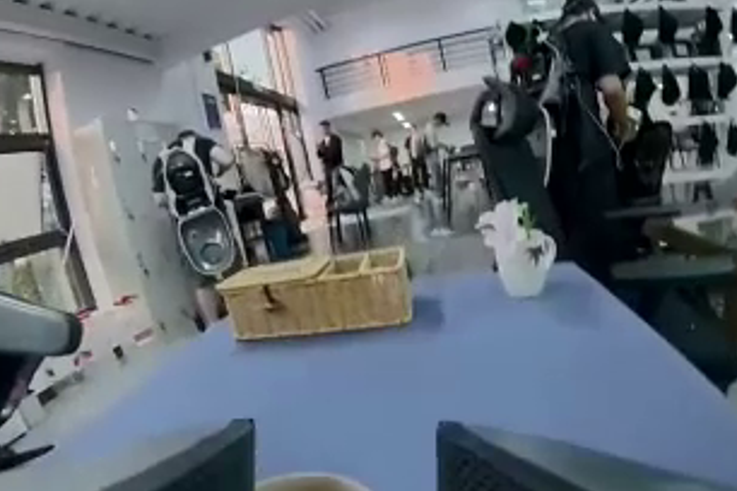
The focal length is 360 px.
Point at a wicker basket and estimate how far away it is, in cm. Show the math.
Location: (321, 292)
Edge pixels: (227, 306), (411, 285)
Size in the image = sqrt((411 - 227)**2 + (306 - 285)**2) = 185 px
Physical size ~ 31.0 cm
Depth = focal length * physical size / size in the image = 360 * 31.0 / 185 = 60.3 cm
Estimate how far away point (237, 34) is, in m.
3.196
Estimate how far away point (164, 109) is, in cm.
355.8
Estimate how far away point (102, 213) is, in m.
2.510
